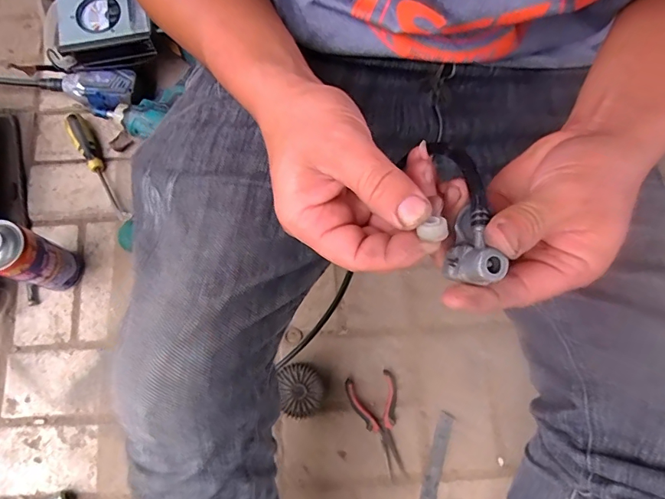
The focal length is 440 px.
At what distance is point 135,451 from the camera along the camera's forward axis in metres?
0.317

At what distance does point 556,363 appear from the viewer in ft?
1.235

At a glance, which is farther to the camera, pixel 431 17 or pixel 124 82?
pixel 124 82

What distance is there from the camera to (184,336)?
11.59 inches

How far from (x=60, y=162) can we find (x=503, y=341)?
2.428ft

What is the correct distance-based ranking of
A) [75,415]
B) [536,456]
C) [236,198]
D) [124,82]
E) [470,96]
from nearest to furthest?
1. [236,198]
2. [470,96]
3. [536,456]
4. [75,415]
5. [124,82]

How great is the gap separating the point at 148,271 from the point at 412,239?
211 millimetres

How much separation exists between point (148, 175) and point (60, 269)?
0.331 metres

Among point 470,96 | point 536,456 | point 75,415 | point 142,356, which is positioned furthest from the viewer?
point 75,415

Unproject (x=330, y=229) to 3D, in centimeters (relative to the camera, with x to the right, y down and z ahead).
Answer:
(-0.2, -1.0, 22.2)

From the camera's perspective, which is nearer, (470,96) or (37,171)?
(470,96)

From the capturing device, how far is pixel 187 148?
34.6 cm

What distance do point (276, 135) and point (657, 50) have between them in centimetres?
23.3

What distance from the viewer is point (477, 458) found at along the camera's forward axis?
0.618 m

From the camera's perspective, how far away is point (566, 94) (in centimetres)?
38.7

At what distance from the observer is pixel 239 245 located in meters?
0.329

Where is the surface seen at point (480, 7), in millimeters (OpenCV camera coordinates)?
(94, -156, 291)

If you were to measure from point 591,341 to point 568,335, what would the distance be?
0.054 feet

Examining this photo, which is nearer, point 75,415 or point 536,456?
point 536,456

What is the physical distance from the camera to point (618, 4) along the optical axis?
12.01 inches

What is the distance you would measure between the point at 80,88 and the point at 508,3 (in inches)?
24.60

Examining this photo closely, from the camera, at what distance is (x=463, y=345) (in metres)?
0.650

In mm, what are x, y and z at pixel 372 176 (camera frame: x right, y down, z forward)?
(18, -35, 209)
